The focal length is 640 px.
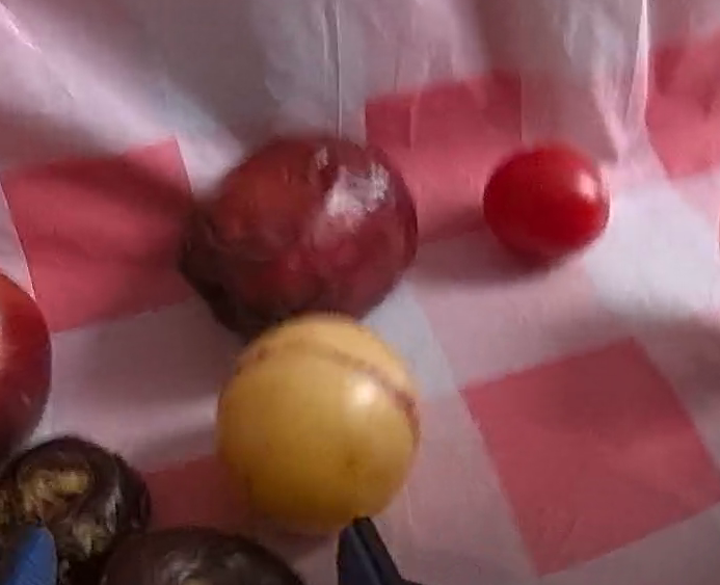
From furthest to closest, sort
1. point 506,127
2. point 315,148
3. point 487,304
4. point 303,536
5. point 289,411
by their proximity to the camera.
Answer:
point 506,127 → point 487,304 → point 315,148 → point 303,536 → point 289,411

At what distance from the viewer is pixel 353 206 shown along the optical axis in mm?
155

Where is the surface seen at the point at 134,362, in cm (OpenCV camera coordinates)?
(-6.6, 2.0, 17.9)

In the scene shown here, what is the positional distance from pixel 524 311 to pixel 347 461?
87mm

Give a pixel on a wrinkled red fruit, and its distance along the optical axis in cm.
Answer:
(300, 235), 14.8 cm

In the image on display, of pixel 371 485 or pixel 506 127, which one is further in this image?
pixel 506 127

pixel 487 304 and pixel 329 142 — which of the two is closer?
pixel 329 142

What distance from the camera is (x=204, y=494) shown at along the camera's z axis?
5.79 inches

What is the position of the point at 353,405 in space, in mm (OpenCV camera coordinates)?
(-1, 21, 117)

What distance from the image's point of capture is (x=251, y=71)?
169 mm

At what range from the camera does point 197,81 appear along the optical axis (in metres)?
0.167

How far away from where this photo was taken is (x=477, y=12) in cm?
17.8

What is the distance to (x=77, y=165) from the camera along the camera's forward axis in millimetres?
170

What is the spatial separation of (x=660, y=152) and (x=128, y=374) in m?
0.206

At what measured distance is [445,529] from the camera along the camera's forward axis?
5.32 inches

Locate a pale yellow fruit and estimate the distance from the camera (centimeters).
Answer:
(317, 426), 11.5 centimeters

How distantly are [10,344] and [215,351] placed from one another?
6.1cm

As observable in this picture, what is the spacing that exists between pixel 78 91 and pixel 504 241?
0.426 ft

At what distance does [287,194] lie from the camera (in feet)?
0.495
